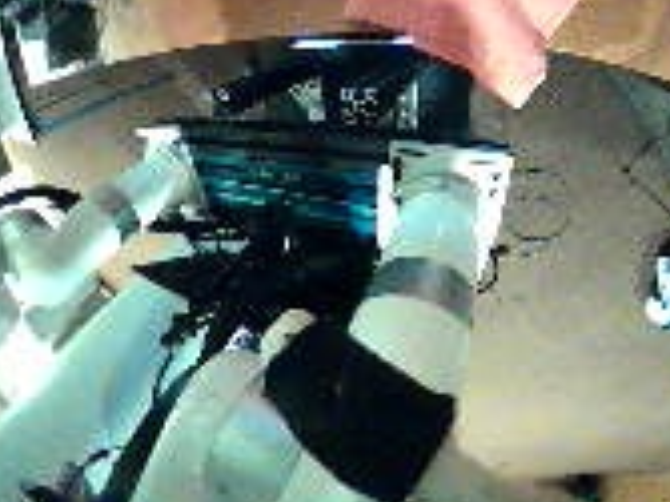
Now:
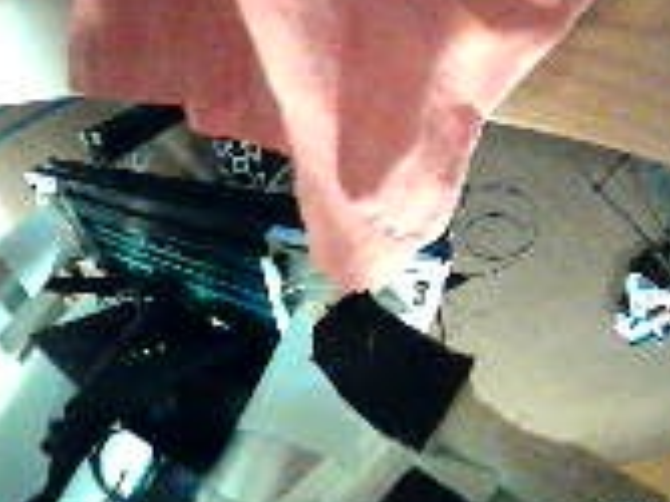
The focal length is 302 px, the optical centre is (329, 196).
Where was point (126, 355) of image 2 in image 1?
[244, 264]
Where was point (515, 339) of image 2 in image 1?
[550, 328]
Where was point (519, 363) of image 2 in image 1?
[554, 355]
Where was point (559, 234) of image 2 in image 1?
[592, 218]
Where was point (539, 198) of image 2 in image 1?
[575, 184]
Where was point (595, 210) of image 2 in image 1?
[625, 194]
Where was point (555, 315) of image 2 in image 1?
[589, 301]
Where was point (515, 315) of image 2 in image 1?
[551, 300]
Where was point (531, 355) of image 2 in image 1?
[565, 344]
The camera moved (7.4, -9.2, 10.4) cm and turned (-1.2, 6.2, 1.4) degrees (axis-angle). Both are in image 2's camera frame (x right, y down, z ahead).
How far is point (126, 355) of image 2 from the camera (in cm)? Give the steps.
In image 1: (244, 264)
Lens distortion: too large to triangulate
Depth by eye ≈ 27.4 cm
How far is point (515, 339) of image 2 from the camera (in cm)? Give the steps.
In image 1: (550, 328)
Lens distortion: too large to triangulate
Depth by eye ≈ 119.3 cm
